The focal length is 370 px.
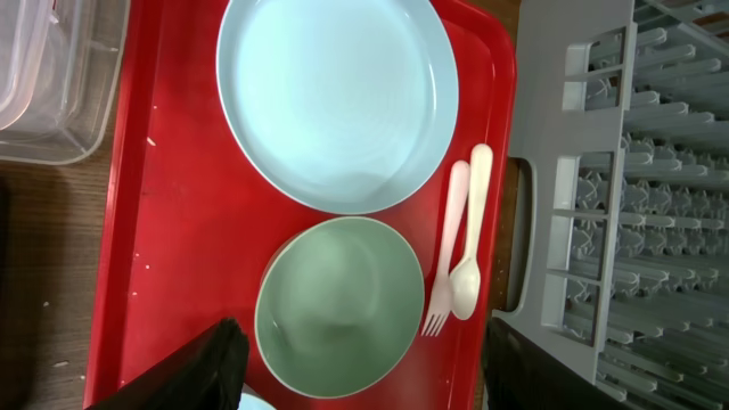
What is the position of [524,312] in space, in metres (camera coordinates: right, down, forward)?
(0.148, 0.099, 0.343)

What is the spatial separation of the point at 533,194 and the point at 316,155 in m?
0.20

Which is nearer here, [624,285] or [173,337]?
[173,337]

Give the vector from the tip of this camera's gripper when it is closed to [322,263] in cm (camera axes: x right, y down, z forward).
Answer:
(-3.0, 0.8, 17.4)

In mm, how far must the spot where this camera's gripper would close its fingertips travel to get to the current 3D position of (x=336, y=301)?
191

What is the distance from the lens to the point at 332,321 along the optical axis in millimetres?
281

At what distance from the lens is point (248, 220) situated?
0.825ft

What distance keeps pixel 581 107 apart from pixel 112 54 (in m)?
0.34

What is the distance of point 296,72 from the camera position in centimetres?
25.7

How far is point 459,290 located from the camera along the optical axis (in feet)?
1.09

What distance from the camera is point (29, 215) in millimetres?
198

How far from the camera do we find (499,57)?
33.6 centimetres

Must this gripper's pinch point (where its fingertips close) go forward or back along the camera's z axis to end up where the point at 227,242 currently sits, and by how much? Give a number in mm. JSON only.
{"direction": "forward", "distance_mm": 150}

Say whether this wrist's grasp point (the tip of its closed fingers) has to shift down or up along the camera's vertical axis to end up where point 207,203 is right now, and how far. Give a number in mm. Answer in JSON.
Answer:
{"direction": "up", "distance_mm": 36}

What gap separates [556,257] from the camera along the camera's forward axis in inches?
12.55

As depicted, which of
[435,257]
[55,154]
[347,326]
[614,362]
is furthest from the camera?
[614,362]

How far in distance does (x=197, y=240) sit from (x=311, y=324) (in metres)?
0.10

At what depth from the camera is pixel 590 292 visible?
0.970ft

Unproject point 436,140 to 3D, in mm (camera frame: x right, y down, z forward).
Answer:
(58, -53, 301)

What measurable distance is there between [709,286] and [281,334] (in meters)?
0.64

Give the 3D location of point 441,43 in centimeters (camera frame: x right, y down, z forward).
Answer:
(6.0, -12.9, 29.2)

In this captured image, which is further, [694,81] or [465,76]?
[694,81]

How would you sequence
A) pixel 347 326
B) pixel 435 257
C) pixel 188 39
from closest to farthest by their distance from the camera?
pixel 188 39, pixel 347 326, pixel 435 257

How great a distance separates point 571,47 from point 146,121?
0.34 m

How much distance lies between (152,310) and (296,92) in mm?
170

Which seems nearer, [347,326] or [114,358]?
[114,358]

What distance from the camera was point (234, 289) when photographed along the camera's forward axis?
25.0 centimetres
